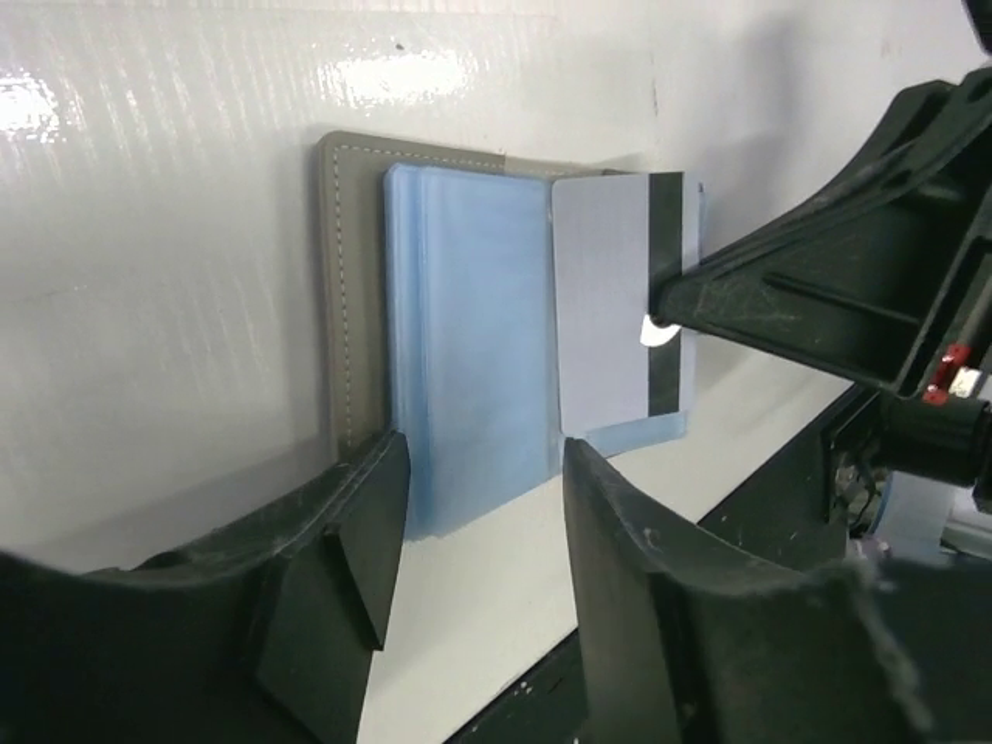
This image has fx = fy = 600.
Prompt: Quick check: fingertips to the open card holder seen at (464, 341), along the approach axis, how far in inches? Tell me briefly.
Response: About 1.3 in along the axis.

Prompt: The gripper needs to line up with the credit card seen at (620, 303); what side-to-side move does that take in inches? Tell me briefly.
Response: About 1.7 in to the right.

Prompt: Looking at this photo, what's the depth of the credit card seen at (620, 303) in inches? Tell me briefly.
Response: About 8.0 in from the camera.

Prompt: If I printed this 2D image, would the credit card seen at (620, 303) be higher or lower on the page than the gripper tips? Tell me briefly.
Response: The credit card seen at (620, 303) is higher in the 2D image.

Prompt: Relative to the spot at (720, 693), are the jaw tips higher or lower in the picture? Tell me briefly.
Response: The jaw tips are higher in the picture.

